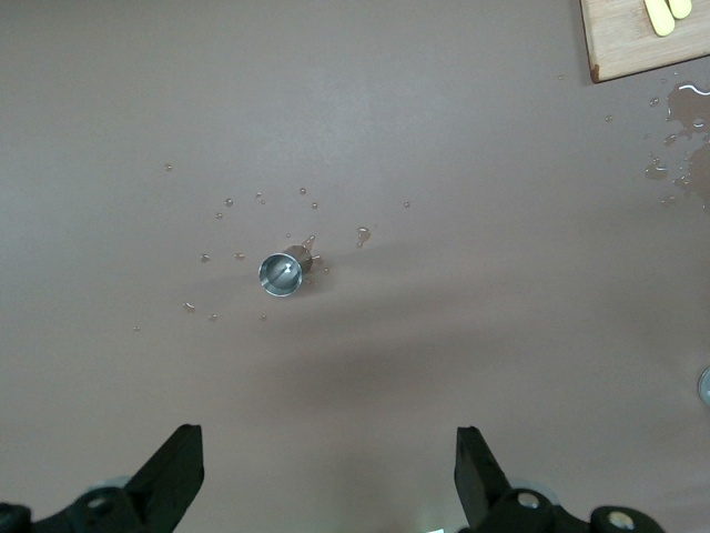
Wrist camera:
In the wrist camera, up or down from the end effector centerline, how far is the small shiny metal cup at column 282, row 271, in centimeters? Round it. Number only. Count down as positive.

-3

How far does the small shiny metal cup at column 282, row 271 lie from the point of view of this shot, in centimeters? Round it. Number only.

48

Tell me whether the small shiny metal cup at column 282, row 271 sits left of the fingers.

Yes.

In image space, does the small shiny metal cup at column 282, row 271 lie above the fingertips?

Yes.

